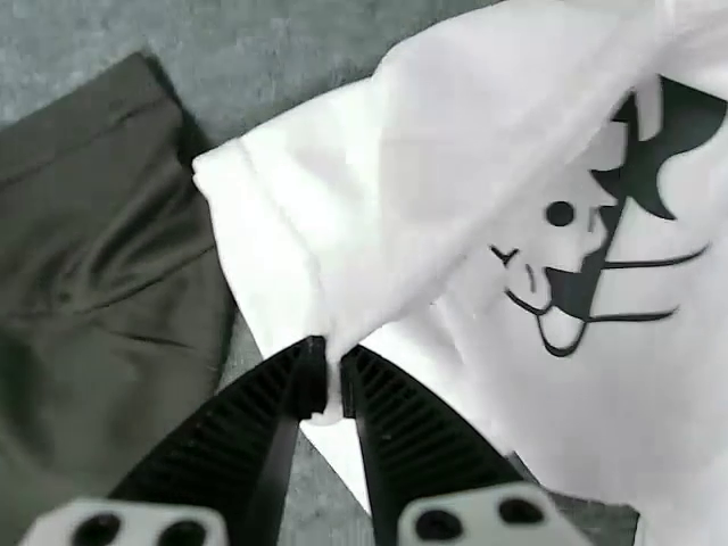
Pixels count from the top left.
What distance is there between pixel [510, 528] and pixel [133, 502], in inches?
2.2
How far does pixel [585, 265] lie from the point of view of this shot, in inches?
6.5
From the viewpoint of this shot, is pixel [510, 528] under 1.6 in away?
no
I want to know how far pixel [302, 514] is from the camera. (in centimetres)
23.9
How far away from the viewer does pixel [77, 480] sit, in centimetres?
23.8
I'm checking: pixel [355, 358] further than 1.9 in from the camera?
yes
